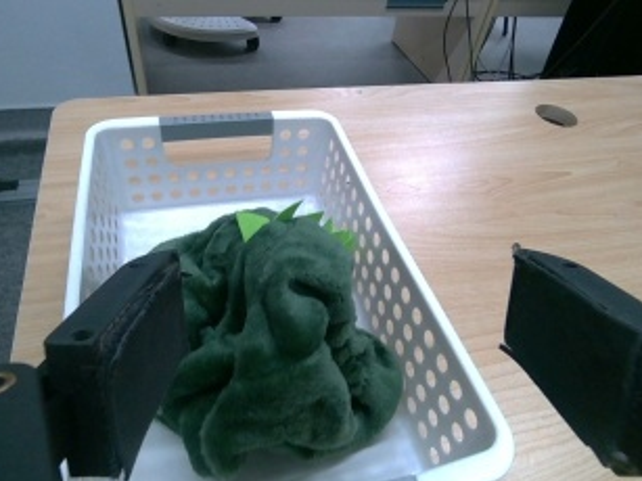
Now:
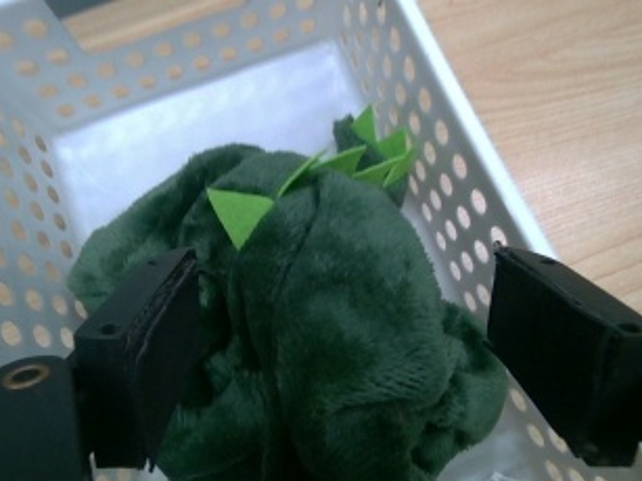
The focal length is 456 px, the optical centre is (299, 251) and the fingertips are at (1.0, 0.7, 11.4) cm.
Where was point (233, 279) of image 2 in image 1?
[239, 258]
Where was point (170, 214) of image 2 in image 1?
[199, 243]
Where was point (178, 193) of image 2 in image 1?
[207, 232]
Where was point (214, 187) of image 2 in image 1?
[239, 212]
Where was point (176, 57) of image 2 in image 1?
[217, 181]
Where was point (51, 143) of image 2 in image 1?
[120, 215]
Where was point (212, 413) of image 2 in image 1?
[195, 352]
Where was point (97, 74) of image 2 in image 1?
[167, 178]
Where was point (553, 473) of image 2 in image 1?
[433, 454]
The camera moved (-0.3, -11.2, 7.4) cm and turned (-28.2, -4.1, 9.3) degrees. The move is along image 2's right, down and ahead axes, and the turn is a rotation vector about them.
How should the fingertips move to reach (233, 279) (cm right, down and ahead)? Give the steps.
Same point in image 1: (239, 258)
Lens distortion: small
Corrected for the turn = (239, 258) rotated by (28.2, 4.1, -9.3) degrees = (250, 26)
Shift in y = 26 - 279 = -253 px
Pixels from centre = 26 - 251 = -225 px
Depth = (focal length × move down - pixels from centre × move ahead) / shift = (456 × (-11.2) - (-225) × 7.4) / (-253) = (-5107.2 - (-1665)) / (-253) = -3442.2 / (-253) = 13.6 cm
Right of the camera = (x - centre x) × depth / focal length = (233 - 299) × 13.6 / 456 = -2.0 cm
Down from the camera = (y - centre y) × depth / focal length = (279 - 251) × 13.6 / 456 = 0.8 cm
Offset = (right, down, depth) - fingertips = (-2.0, 0.8, 13.6) - (1.0, 0.7, 11.4) = (-3.0, 0.1, 2.2) cm
Would closing now pinch that exact spot? no
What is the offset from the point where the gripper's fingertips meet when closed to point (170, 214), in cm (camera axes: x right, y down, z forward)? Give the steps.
Same point in image 1: (199, 243)
Lens distortion: small
Corrected for the turn = (199, 243) rotated by (28.2, 4.1, -9.3) degrees = (202, 16)
Shift in y = 16 - 214 = -198 px
Pixels from centre = 16 - 251 = -235 px
Depth = (focal length × move down - pixels from centre × move ahead) / shift = (456 × (-11.2) - (-235) × 7.4) / (-198) = (-5107.2 - (-1739)) / (-198) = -3368.2 / (-198) = 17.0 cm
Right of the camera = (x - centre x) × depth / focal length = (170 - 299) × 17.0 / 456 = -4.8 cm
Down from the camera = (y - centre y) × depth / focal length = (214 - 251) × 17.0 / 456 = -1.4 cm
Offset = (right, down, depth) - fingertips = (-4.8, -1.4, 17.0) - (1.0, 0.7, 11.4) = (-5.8, -2.1, 5.6) cm
Would closing now pinch that exact spot? no
